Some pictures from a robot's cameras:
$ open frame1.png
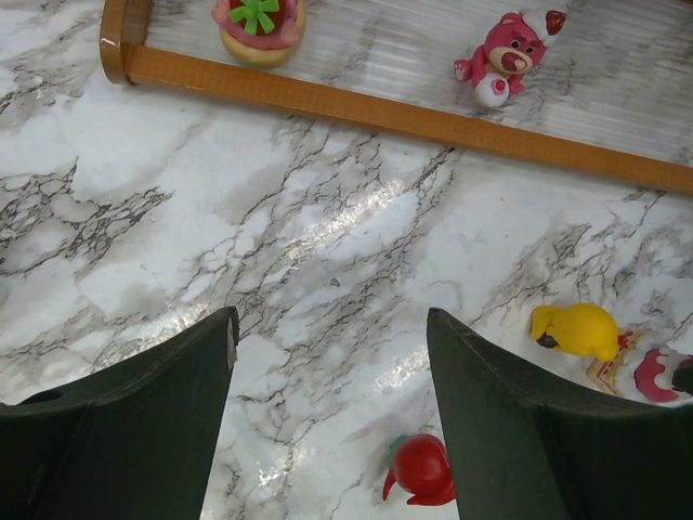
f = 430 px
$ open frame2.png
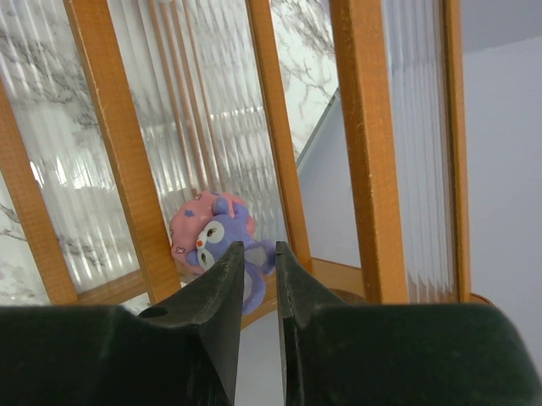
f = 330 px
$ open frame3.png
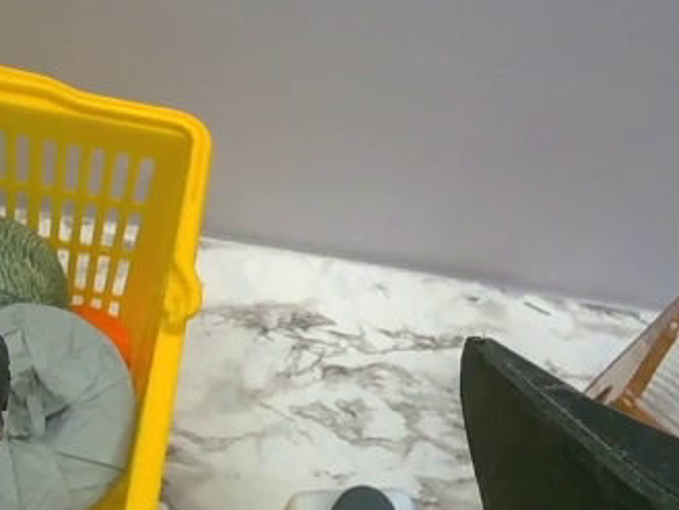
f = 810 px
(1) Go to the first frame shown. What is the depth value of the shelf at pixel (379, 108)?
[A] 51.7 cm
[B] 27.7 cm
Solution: B
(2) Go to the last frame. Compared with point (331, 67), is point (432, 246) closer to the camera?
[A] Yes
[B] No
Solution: B
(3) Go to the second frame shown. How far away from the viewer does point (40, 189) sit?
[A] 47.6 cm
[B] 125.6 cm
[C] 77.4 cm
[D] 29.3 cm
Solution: D
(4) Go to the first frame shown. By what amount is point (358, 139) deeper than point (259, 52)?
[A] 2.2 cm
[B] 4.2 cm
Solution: B
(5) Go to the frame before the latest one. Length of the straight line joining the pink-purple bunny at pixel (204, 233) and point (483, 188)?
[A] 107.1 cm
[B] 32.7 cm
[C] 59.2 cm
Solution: B
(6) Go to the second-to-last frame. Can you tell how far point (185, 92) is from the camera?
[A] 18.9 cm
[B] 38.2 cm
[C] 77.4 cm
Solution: B
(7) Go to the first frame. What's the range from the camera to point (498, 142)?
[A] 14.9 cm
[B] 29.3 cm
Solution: B
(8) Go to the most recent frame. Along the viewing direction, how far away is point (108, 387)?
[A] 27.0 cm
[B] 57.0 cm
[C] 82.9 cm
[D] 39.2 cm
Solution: D
